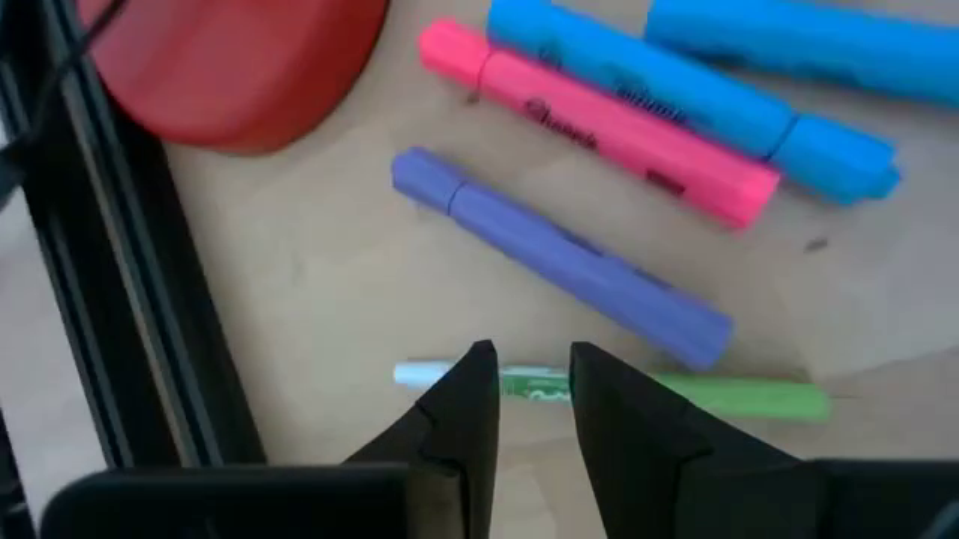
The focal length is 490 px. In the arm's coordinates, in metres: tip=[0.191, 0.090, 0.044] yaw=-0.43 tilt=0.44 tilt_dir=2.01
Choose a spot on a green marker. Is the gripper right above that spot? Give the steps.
Green marker: pixel (749, 399)
Going straight down, the gripper lands at: (576, 317)
Offset right in the image ≈ 0.053 m
Offset up in the image ≈ -0.020 m
Image right, in the arm's axes = (cos(yaw), sin(yaw)) = (cos(-0.43), sin(-0.43)) = (0.909, -0.417)
Image up, in the arm's axes = (-sin(yaw), cos(yaw)) = (0.417, 0.909)
Move = offset right · image right + offset up · image up = 0.053 · (0.909, -0.417) + (-0.020) · (0.417, 0.909) = (0.040, -0.040) m
New position = tip + move = (0.191, 0.090) + (0.040, -0.040) = (0.231, 0.050) m
Length of the move = √(0.040² + (-0.040)²) = 0.057 m
Lined up (within 0.02 m)? 0.057 ≥ 0.02, so no
